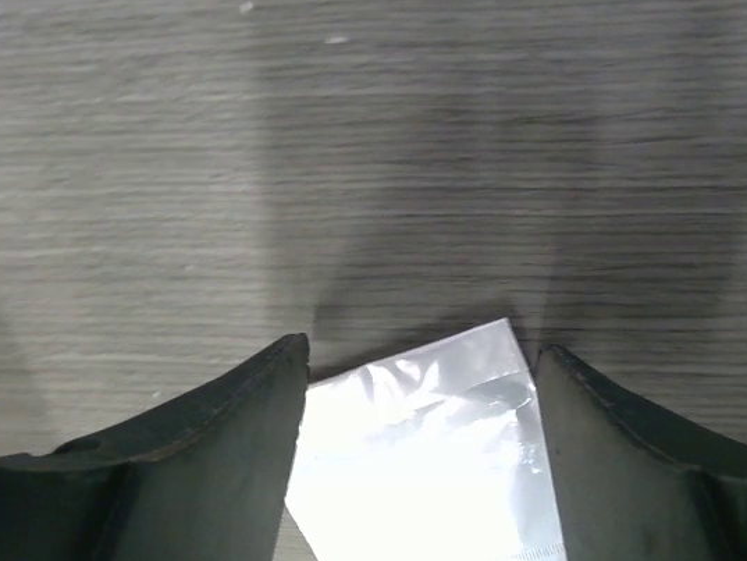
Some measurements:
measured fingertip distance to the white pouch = 6.0 cm
